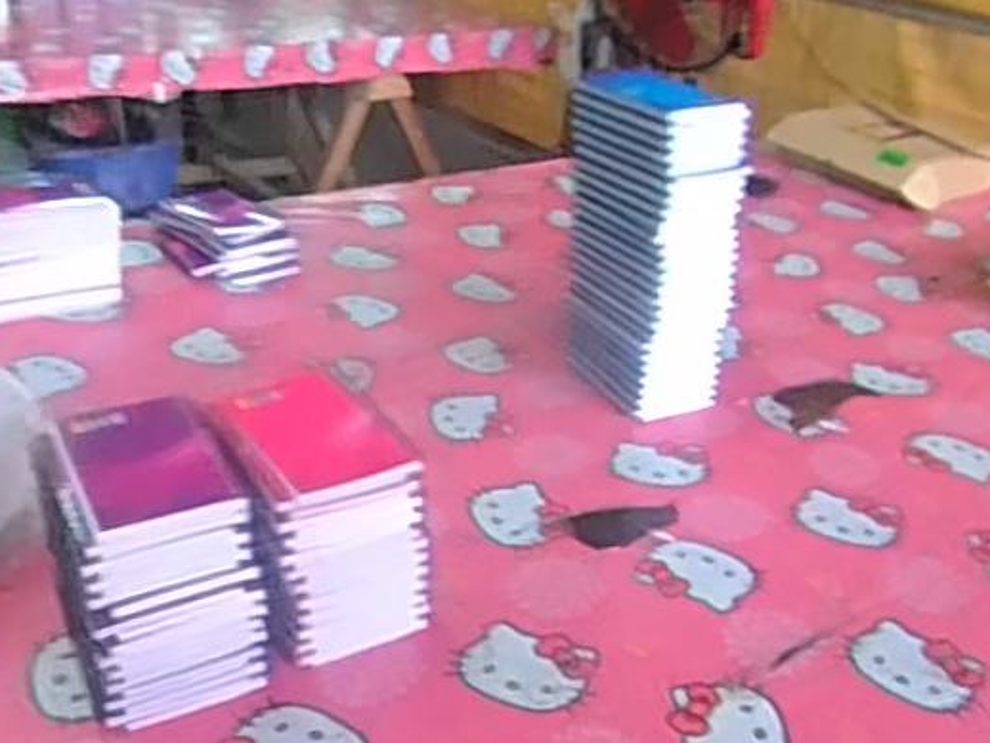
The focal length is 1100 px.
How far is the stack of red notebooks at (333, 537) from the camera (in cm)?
70.8
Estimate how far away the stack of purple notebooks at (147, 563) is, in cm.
65.6
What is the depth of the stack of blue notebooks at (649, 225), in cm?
100.5
